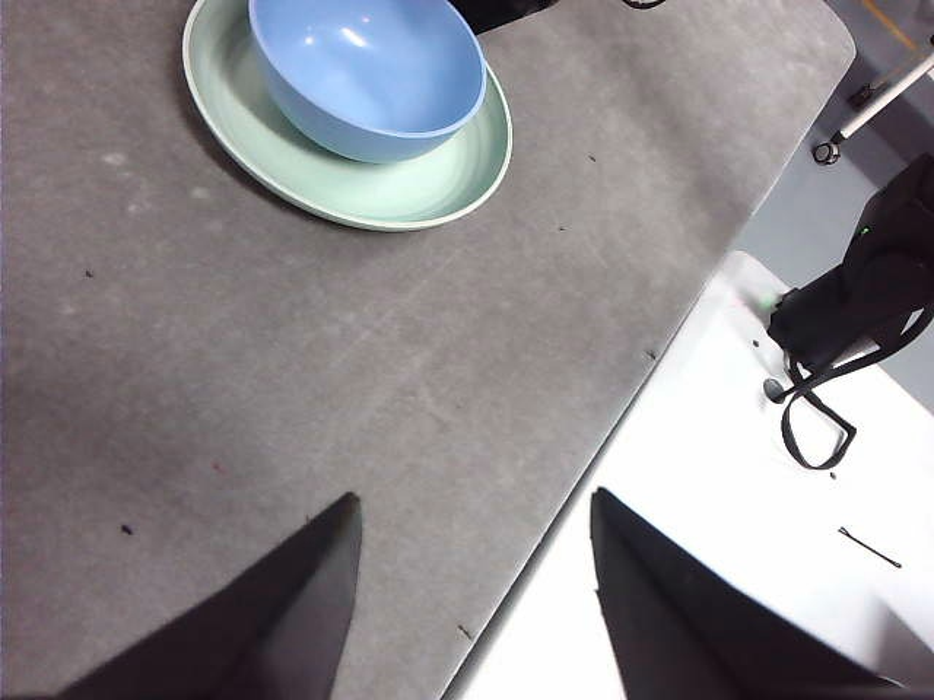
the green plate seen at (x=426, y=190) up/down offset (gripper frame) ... up: 1.9 cm
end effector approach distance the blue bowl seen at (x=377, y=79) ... 36.5 cm
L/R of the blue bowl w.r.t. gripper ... left
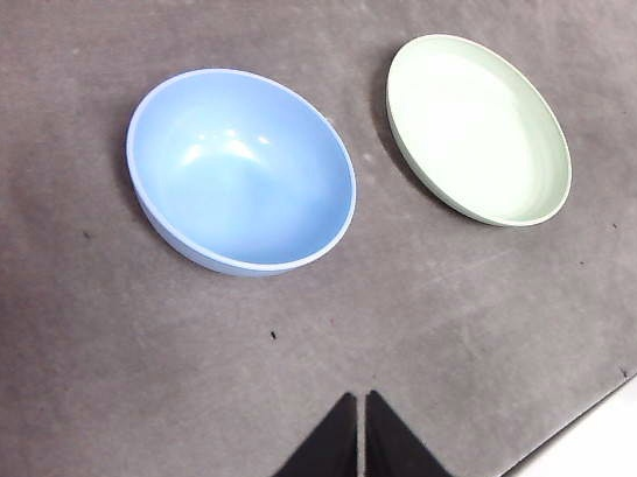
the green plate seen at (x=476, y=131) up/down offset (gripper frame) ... up: 2.7 cm
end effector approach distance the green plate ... 42.0 cm
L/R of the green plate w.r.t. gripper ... right
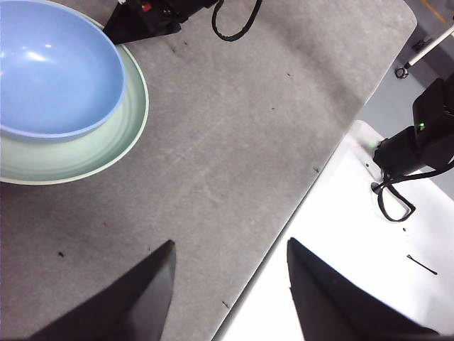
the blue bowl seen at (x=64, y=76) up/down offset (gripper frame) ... up: 4.6 cm
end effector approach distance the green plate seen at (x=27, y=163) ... 15.7 cm
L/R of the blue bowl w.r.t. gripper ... left
